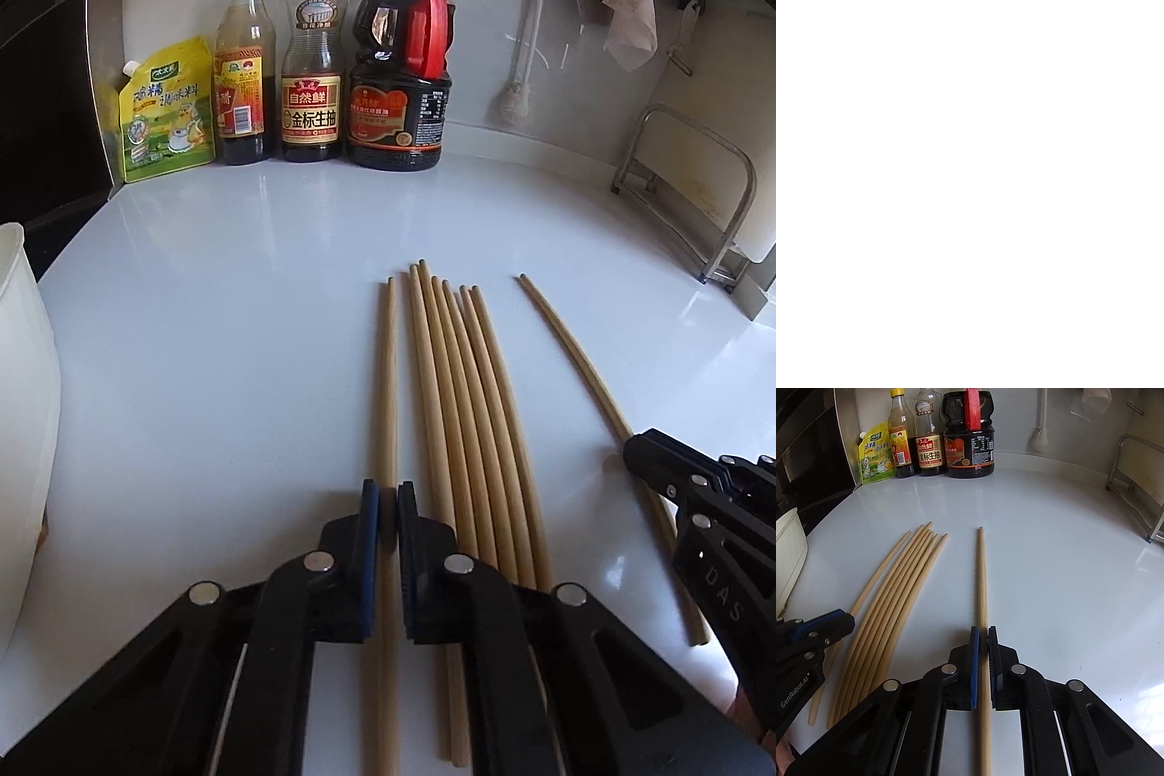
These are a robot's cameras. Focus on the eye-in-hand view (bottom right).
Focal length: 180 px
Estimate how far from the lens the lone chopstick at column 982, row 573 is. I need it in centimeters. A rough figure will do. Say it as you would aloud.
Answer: sixteen centimetres
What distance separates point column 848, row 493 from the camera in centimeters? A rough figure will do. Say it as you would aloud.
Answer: forty centimetres
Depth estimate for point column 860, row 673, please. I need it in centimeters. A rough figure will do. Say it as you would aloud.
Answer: eleven centimetres
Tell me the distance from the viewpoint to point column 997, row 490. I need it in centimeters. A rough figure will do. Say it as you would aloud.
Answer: twenty-eight centimetres
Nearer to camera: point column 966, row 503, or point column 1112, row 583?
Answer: point column 1112, row 583
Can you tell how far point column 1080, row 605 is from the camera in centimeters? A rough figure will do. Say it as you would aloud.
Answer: fourteen centimetres
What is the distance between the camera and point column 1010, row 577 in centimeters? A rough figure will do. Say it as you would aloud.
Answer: sixteen centimetres
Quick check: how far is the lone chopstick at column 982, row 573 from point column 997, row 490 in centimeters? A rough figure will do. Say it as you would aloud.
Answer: nineteen centimetres
